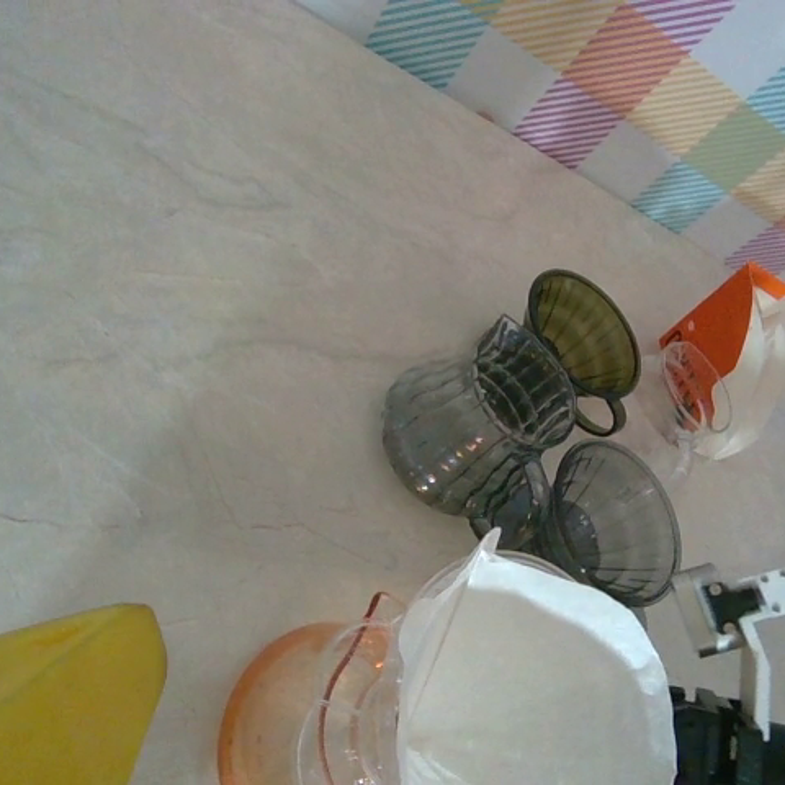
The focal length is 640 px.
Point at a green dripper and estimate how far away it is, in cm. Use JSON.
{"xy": [583, 334], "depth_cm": 50.4}
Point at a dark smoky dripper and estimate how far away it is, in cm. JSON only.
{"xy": [614, 520], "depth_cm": 42.3}
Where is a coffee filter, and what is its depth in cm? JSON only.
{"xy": [537, 687], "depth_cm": 22.6}
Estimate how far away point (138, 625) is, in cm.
8.7
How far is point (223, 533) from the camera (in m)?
0.334
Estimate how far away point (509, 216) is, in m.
0.614
